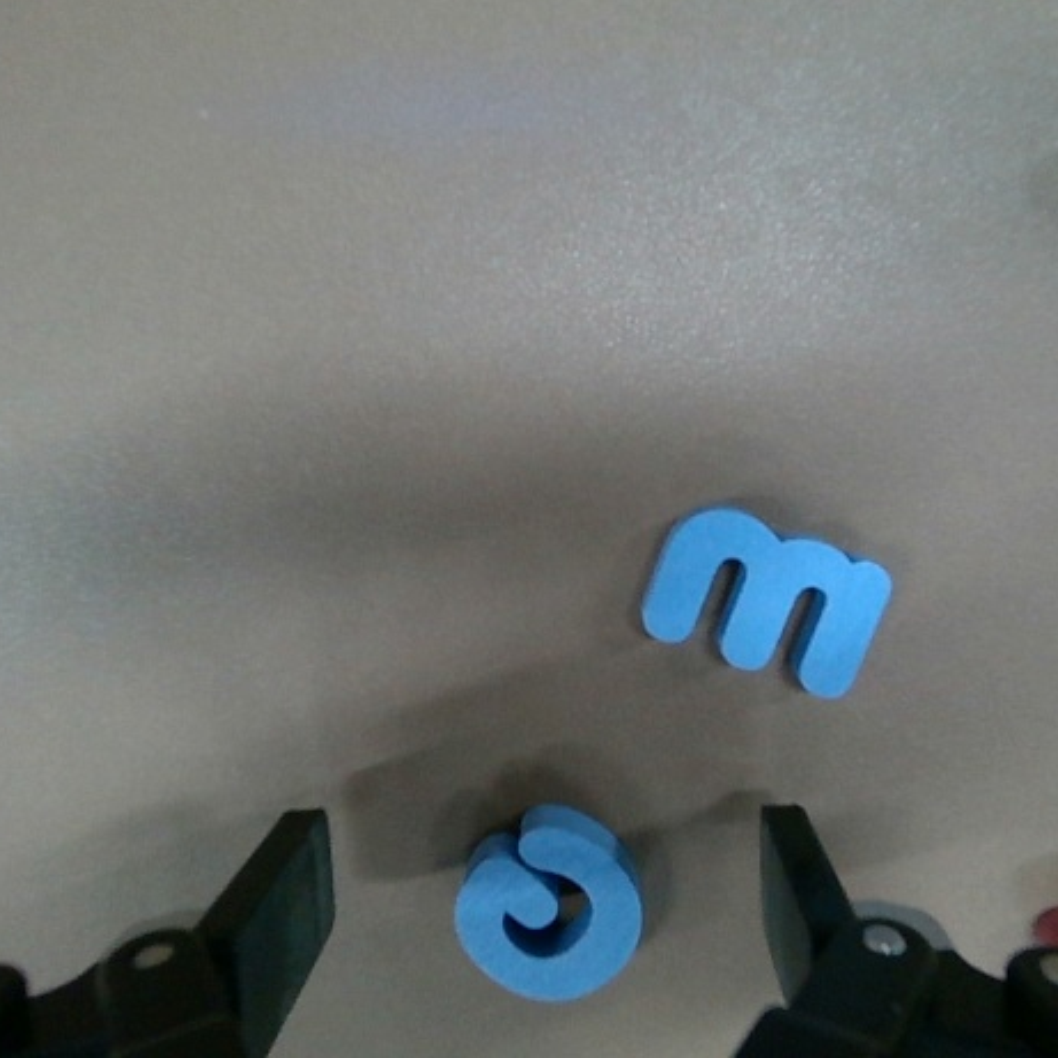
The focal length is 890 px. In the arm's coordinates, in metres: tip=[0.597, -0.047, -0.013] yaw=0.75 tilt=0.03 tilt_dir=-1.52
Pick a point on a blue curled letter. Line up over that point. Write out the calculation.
Blue curled letter: pixel (547, 905)
Where the gripper would land: (545, 834)
Error right in the picture ~ 0.001 m
Error up in the picture ~ -0.006 m
Picture right, in the arm's axes = (cos(yaw), sin(yaw)) = (cos(0.75), sin(0.75)) = (0.732, 0.682)
Picture up, in the arm's axes = (-sin(yaw), cos(yaw)) = (-0.682, 0.732)
Move = error right * picture right + error up * picture up = 0.001 * (0.732, 0.682) + (-0.006) * (-0.682, 0.732) = (0.005, -0.004) m
Target = tip + move = (0.597, -0.047) + (0.005, -0.004) = (0.602, -0.051) m
Length of the move = sqrt(0.005**2 + (-0.004)**2) = 0.006 m
Lined up to begin with (within 0.02 m)? 0.006 < 0.02, so yes
